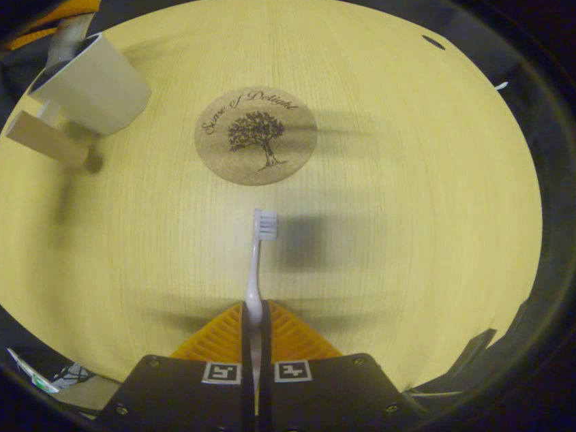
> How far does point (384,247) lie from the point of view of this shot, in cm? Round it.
~15 centimeters
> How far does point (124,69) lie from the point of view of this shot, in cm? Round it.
~10 centimeters
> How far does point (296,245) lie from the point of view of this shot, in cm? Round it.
~15 centimeters
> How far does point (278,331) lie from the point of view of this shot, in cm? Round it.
~10 centimeters
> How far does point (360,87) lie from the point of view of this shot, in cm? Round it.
~16 centimeters
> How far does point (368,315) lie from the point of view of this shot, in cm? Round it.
~15 centimeters
